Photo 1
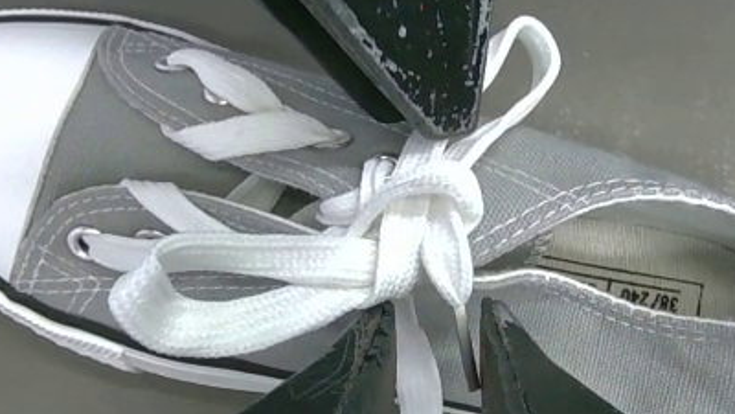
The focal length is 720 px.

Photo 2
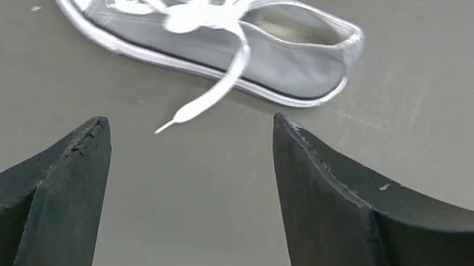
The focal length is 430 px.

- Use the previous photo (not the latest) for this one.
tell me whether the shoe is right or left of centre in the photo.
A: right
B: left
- B
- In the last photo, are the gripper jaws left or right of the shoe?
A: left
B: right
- B
